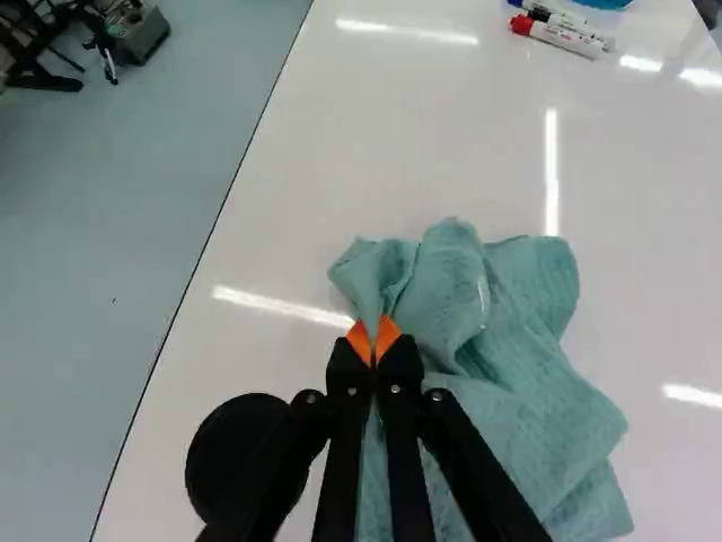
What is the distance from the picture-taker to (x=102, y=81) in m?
1.460

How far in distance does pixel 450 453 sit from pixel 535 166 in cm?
29.2

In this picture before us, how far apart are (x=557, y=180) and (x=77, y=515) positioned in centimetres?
148.6

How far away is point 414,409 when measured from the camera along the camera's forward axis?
0.120m

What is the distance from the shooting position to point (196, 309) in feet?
0.761

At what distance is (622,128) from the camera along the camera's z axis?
29.8cm

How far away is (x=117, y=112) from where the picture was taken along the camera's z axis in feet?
4.500

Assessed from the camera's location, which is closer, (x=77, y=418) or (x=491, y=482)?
(x=491, y=482)

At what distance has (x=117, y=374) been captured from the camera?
0.932 meters

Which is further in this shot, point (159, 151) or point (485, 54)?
point (159, 151)

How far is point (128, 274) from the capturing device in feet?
3.471

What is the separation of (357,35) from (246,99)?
135.6cm

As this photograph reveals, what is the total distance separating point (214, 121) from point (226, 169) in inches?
13.00

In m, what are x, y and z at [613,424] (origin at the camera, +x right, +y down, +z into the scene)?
(0.168, 0.098, 0.183)

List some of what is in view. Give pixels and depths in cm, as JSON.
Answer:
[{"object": "green towel", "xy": [519, 383], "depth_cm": 18.6}, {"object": "counter", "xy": [339, 158], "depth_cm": 28.6}]

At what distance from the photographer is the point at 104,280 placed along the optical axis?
3.445ft

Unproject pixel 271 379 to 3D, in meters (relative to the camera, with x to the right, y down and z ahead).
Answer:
(-0.080, 0.077, 0.212)

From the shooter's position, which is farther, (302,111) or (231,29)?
(231,29)
